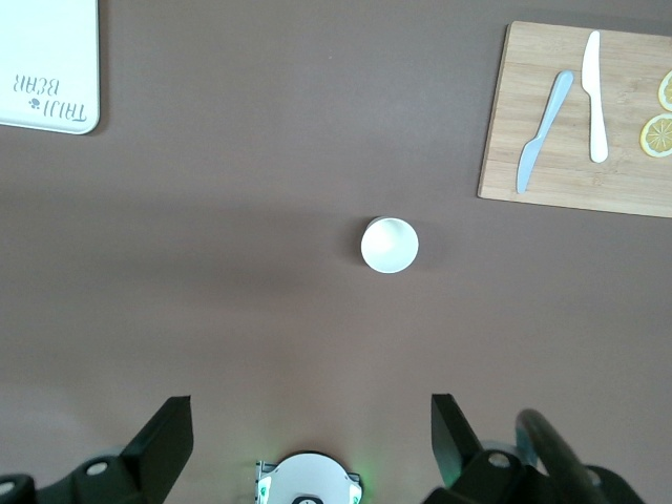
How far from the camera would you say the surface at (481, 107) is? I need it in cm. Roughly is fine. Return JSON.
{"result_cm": 58}

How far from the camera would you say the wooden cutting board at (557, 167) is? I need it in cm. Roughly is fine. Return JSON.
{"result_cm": 59}

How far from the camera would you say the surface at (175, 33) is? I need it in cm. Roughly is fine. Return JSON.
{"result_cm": 56}

